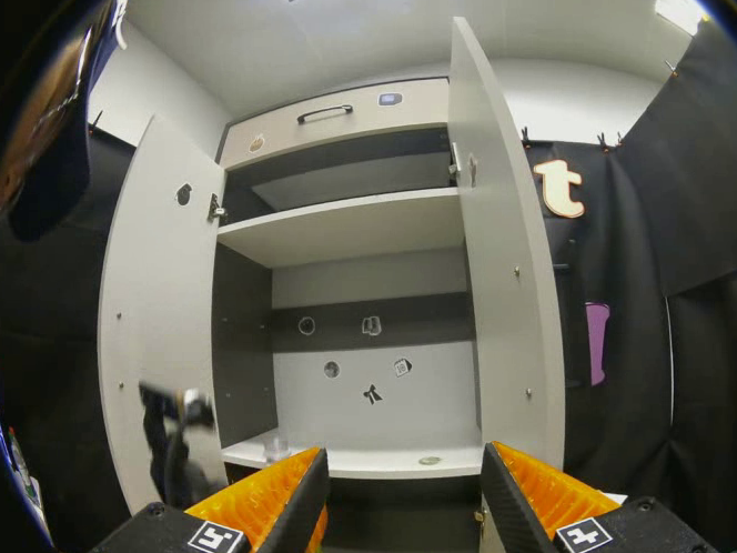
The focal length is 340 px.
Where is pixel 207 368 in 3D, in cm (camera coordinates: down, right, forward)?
(17.6, -30.4, 54.6)

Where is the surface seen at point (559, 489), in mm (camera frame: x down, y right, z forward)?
(81, 67, 79)

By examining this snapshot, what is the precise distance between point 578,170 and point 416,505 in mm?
1268

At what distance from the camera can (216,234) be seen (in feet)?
2.038

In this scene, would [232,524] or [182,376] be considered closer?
[232,524]

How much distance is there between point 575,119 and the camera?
3.380ft

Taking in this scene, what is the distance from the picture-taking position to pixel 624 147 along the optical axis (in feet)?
2.973

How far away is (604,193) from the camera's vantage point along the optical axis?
3.035ft

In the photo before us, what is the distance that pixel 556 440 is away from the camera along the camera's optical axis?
0.154 meters

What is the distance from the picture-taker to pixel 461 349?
27.18 inches

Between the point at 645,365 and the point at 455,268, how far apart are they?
0.774 metres

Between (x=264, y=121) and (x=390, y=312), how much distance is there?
23.05 inches

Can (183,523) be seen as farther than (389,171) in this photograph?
No

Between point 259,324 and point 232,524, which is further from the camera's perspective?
point 259,324

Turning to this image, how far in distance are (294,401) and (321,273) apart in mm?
363

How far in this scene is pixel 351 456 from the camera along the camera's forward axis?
489 millimetres

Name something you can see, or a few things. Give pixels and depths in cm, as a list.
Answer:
- handle [329,113]: 59.3 cm

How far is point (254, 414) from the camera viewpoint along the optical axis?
66.7 centimetres
